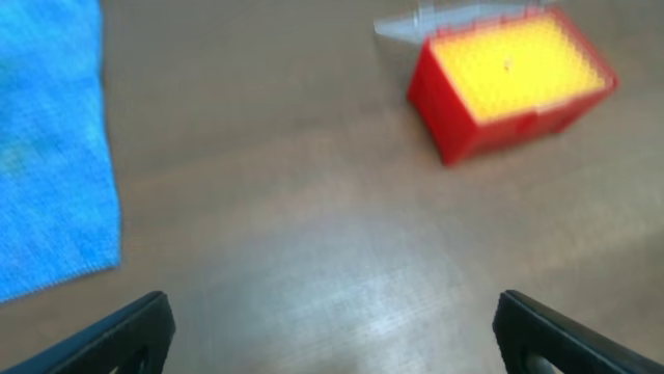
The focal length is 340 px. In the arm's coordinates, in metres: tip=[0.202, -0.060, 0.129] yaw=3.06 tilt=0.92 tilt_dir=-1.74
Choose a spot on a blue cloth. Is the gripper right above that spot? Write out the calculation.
Blue cloth: pixel (58, 196)
Spot straight below the gripper: (313, 332)
Error right in the picture ≈ -0.192 m
Error up in the picture ≈ 0.083 m
Picture right, in the arm's axes = (cos(yaw), sin(yaw)) = (cos(3.06), sin(3.06)) = (-0.997, 0.082)
Picture up, in the arm's axes = (-sin(yaw), cos(yaw)) = (-0.082, -0.997)
Move = error right · picture right + error up · picture up = -0.192 · (-0.997, 0.082) + 0.083 · (-0.082, -0.997) = (0.185, -0.098) m
Goal = tip + move = (0.202, -0.060) + (0.185, -0.098) = (0.387, -0.158) m
Distance to move = √(0.185² + (-0.098)²) = 0.209 m
Lined up (within 0.02 m)? 0.209 ≥ 0.02, so no
